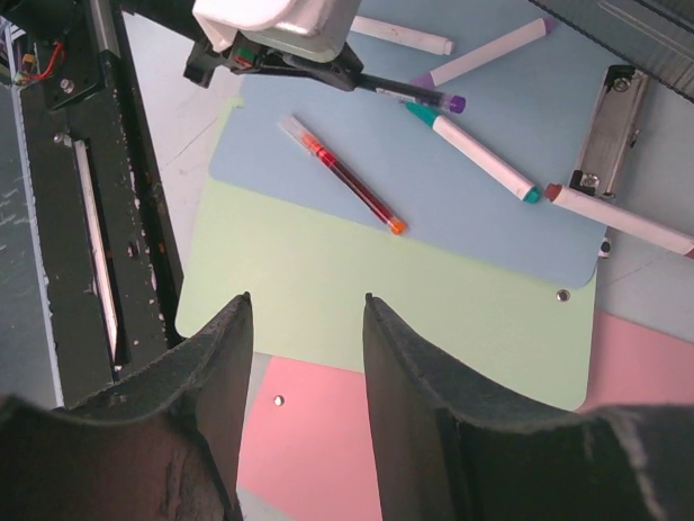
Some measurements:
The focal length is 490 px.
Is the teal-capped marker @ (452, 133) in the direction the gripper goes when it moves left in the camera image?
no
Which direction, right or left, do you sweep the teal-capped marker @ (452, 133) to get it farther from the gripper, as the camera sees it?
right
